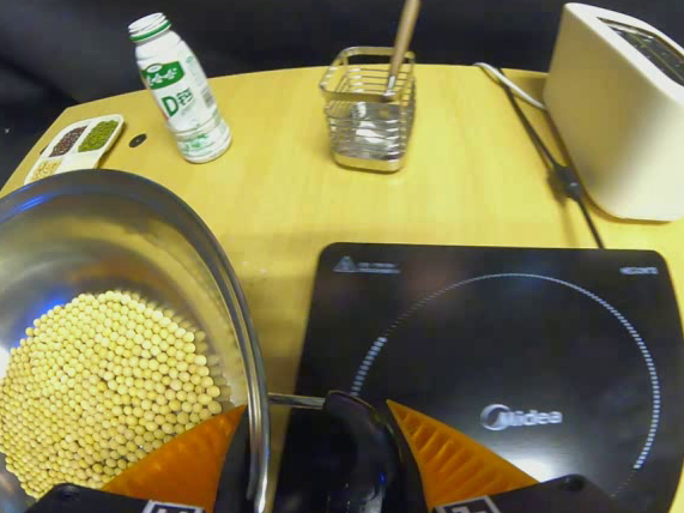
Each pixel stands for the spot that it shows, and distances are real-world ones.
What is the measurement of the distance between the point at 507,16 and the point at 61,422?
0.810m

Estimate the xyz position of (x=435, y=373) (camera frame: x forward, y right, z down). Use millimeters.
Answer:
(219, 57, 80)

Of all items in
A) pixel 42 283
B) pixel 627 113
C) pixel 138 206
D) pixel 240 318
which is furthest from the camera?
pixel 627 113

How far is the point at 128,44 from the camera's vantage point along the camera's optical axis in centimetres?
52.8

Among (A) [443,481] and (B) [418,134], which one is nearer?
(A) [443,481]

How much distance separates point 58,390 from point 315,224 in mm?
269

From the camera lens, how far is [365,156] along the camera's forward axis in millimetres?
372

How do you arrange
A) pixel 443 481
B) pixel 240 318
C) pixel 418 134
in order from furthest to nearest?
pixel 418 134
pixel 240 318
pixel 443 481

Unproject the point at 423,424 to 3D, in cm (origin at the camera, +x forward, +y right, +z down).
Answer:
(11.8, 2.9, 6.5)

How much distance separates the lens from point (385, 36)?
22.34 inches

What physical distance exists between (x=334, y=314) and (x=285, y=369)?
73 millimetres

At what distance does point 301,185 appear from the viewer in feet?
1.278

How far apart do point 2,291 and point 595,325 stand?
40.1cm

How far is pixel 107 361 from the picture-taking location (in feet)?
0.583

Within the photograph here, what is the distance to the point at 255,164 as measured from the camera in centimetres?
41.7

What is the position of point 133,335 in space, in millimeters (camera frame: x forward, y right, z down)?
(186, -114, 51)

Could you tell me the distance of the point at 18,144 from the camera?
1.952ft

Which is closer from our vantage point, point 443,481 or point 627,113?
point 443,481

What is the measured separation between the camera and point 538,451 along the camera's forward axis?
18.1 centimetres

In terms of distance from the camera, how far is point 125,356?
0.179 meters

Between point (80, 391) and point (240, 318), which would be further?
point (80, 391)

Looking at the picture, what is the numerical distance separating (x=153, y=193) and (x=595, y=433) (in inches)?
11.58

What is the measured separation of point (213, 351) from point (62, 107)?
2.537 ft
